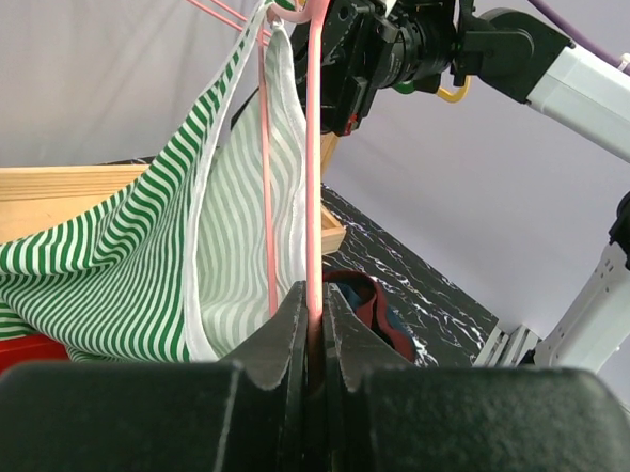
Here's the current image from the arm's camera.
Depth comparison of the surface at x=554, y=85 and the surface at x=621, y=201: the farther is the surface at x=621, y=201.
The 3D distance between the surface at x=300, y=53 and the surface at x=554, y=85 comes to 21.3 centimetres.
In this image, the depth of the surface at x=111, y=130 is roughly 73.0 centimetres.
